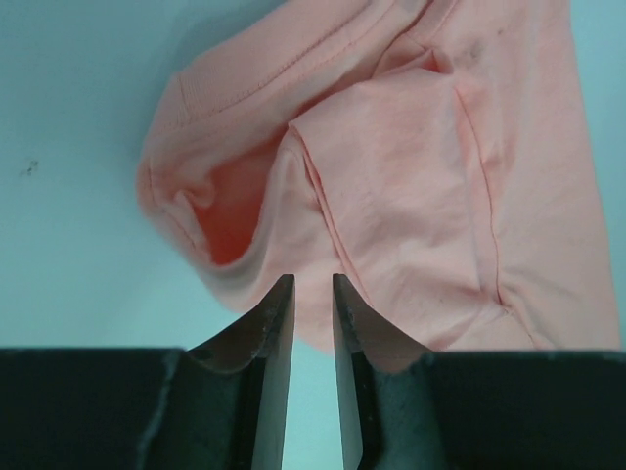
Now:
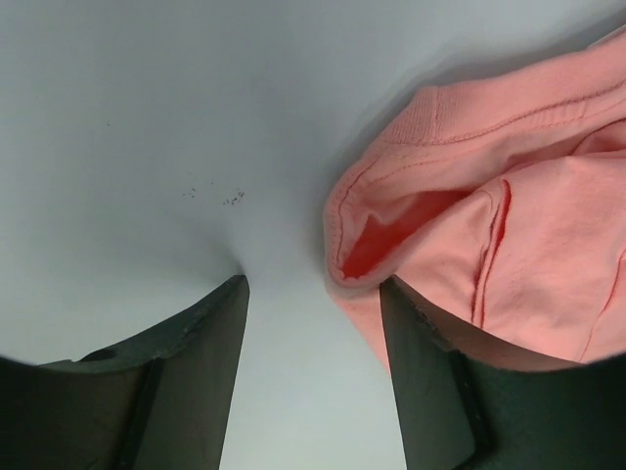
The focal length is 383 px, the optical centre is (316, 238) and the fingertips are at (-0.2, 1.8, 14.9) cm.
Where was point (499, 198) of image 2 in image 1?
[298, 146]
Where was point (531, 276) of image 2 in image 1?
[385, 205]
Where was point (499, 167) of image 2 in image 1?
[289, 116]
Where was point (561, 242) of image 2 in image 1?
[395, 165]
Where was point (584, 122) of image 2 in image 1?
[357, 47]
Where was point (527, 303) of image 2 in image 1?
[391, 232]
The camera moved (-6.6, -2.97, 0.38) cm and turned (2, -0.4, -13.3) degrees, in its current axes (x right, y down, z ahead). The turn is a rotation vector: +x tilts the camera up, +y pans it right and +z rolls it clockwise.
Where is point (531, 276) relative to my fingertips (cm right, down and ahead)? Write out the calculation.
Same point in image 1: (385, 205)
Lens distortion: small
Without the rotation = (385, 205) rotated by (-2, 0.4, 13.3) degrees = (392, 235)
Disparity in x = 392 - 531 = -139 px
Pixels from centre = 392 - 316 = 76 px
Depth = (focal length * move right - pixels from centre * move ahead) / disparity = (383 * (-6.6) - 76 * 0.38) / (-139) = (-2527.8 - 28.88) / (-139) = -2556.68 / (-139) = 18.4 cm
Right of the camera = (x - centre x) * depth / focal length = (531 - 316) * 18.4 / 383 = 10.3 cm
Down from the camera = (y - centre y) * depth / focal length = (276 - 238) * 18.4 / 383 = 1.8 cm
From the fingertips = (right, down, depth) - fingertips = (10.3, 1.8, 18.4) - (-0.2, 1.8, 14.9) = (10.5, 0.0, 3.5) cm
Would the fingertips close on that exact spot? no
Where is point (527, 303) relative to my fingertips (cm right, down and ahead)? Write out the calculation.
Same point in image 1: (391, 232)
Lens distortion: small
Without the rotation = (391, 232) rotated by (-2, 0.4, 13.3) degrees = (392, 263)
Disparity in x = 392 - 527 = -135 px
Pixels from centre = 392 - 316 = 76 px
Depth = (focal length * move right - pixels from centre * move ahead) / disparity = (383 * (-6.6) - 76 * 0.38) / (-135) = (-2527.8 - 28.88) / (-135) = -2556.68 / (-135) = 18.9 cm
Right of the camera = (x - centre x) * depth / focal length = (527 - 316) * 18.9 / 383 = 10.4 cm
Down from the camera = (y - centre y) * depth / focal length = (303 - 238) * 18.9 / 383 = 3.2 cm
From the fingertips = (right, down, depth) - fingertips = (10.4, 3.2, 18.9) - (-0.2, 1.8, 14.9) = (10.6, 1.4, 4.0) cm
Would the fingertips close on that exact spot? no
